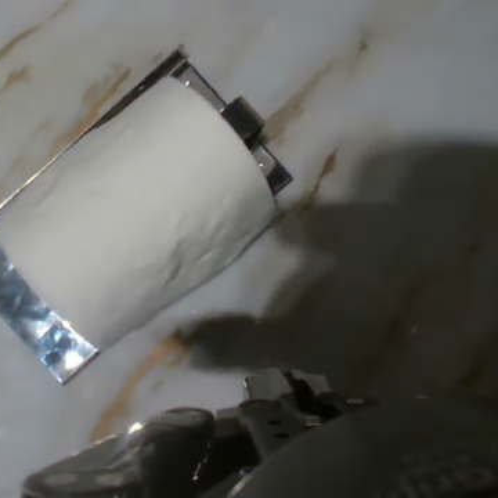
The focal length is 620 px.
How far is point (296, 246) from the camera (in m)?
0.37
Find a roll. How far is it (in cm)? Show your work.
Location: (147, 208)
Opposite edges: (36, 294), (238, 137)
Span in the image = √((238 - 36)² + (294 - 137)²) = 256 px
Real span ≈ 10.8 cm
Depth = focal length · real span / span in the image = 620 · 10.8 / 256 = 26.2 cm
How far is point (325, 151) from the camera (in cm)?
37.4
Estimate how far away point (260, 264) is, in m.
0.37
